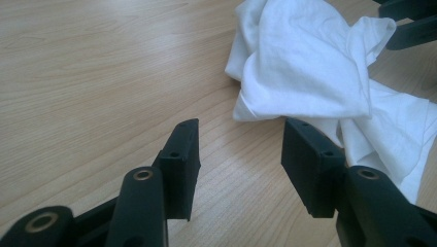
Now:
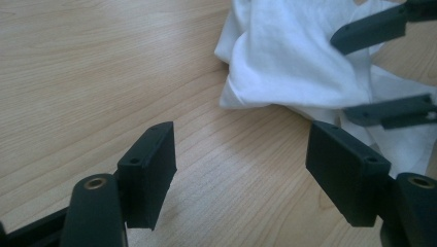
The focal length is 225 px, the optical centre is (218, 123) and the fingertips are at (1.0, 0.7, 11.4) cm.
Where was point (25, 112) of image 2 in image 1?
[58, 127]
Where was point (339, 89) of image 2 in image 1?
[341, 102]
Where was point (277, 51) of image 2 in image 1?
[284, 69]
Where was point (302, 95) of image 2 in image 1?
[308, 107]
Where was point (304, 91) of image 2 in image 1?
[310, 104]
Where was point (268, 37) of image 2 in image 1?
[275, 57]
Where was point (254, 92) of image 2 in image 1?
[264, 105]
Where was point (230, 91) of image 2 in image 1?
[242, 105]
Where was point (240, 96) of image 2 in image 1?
[252, 109]
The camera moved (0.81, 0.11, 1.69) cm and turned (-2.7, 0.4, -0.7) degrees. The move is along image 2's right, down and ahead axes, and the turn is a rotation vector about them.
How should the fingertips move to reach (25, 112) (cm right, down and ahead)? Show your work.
In image 1: (58, 127)
Lens distortion: small
With the camera's turn undone = (58, 127) rotated by (2.7, -0.4, 0.7) degrees = (56, 114)
Disparity in x = 56 - 25 = 31 px
Pixels from centre = 56 - 218 = -162 px
Depth = (focal length * move right - pixels from centre * move ahead) / disparity = (225 * 0.81 - (-162) * 1.69) / 31 = (182.25 - (-273.78)) / 31 = 456.03 / 31 = 14.7 cm
Right of the camera ~ -12.8 cm
Down from the camera ~ -0.7 cm
From the fingertips = (right, down, depth) - fingertips = (-12.8, -0.7, 14.7) - (1.0, 0.7, 11.4) = (-13.8, -1.4, 3.3) cm
If I closed now, would that point be between the fingertips? no
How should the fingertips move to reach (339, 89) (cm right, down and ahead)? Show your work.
In image 1: (341, 102)
Lens distortion: small
With the camera's turn undone = (341, 102) rotated by (2.7, -0.4, 0.7) degrees = (340, 93)
Disparity in y = 93 - 89 = 4 px, too small to triangulate
Depth by eye ~ 13.0 cm
Right of the camera = (x - centre x) * depth / focal length = (339 - 218) * 13.0 / 225 = 7.0 cm
Down from the camera = (y - centre y) * depth / focal length = (89 - 123) * 13.0 / 225 = -2.0 cm
From the fingertips = (right, down, depth) - fingertips = (7.0, -2.0, 13.0) - (1.0, 0.7, 11.4) = (6.0, -2.7, 1.6) cm
If I closed now, would that point be between the fingertips? no
